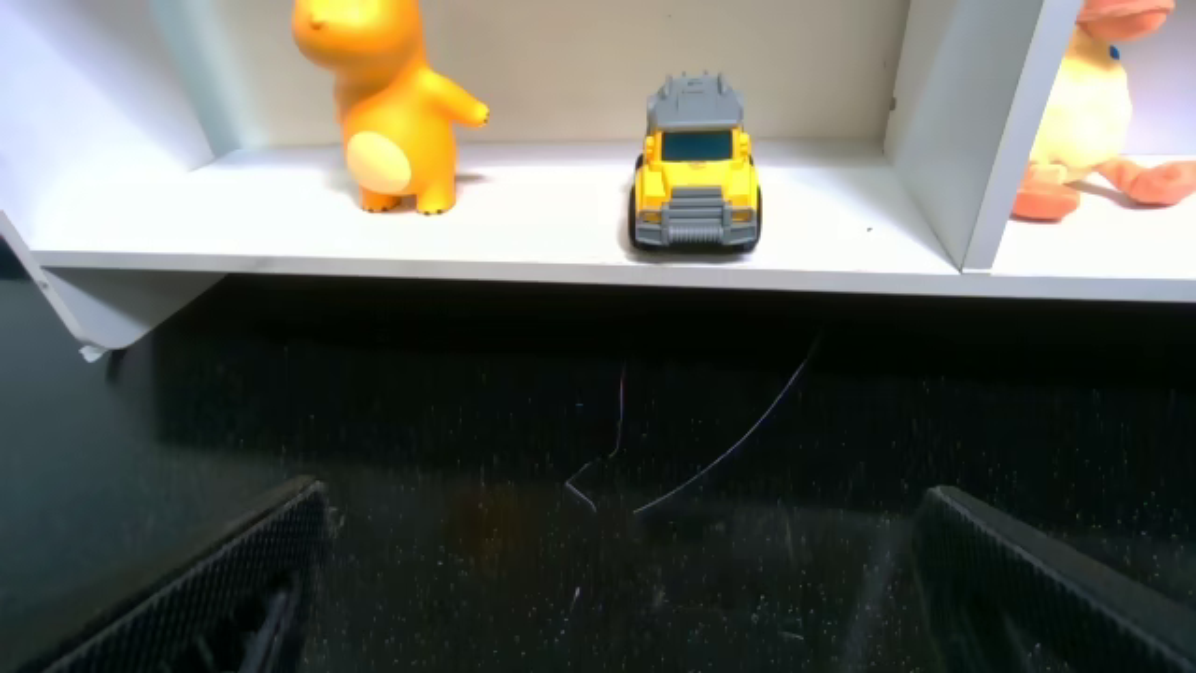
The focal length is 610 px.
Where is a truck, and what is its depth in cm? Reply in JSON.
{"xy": [696, 167], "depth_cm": 27.1}
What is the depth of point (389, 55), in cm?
30.8
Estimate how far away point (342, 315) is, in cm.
45.6
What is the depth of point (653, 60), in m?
0.424
